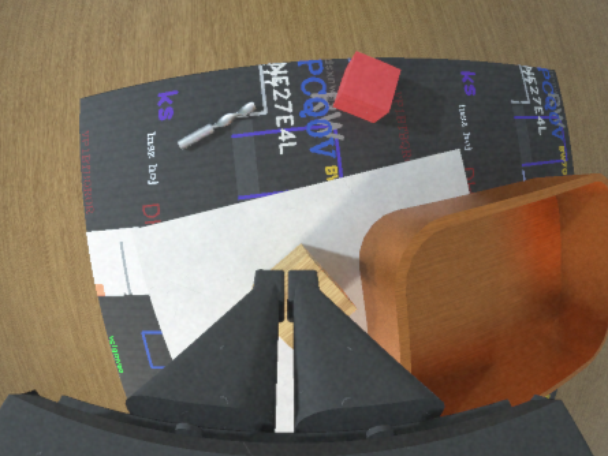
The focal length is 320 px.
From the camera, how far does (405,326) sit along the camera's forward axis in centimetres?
20.5

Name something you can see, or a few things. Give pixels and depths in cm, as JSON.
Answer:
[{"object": "bin", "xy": [495, 287], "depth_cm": 30.6}, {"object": "block", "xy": [366, 88], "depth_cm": 23.5}]

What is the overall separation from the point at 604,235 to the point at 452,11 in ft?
4.60

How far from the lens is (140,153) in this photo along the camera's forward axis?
0.857ft

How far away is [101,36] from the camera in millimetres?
1000

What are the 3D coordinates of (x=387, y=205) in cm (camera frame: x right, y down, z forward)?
(7.7, -2.0, 28.7)

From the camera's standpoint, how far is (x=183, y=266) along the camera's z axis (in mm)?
275

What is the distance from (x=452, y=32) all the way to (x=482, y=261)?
4.383 feet

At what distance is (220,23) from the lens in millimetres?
1054

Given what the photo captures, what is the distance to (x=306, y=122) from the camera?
27.4 cm

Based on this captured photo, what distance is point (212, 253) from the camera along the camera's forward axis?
0.906 ft

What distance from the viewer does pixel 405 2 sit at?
1.12 m

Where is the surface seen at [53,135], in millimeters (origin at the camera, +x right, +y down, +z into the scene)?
(-1058, -364, 1024)

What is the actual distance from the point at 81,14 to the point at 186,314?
1.54 meters

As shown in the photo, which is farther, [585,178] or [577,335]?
[577,335]

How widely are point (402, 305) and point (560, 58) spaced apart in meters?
2.00
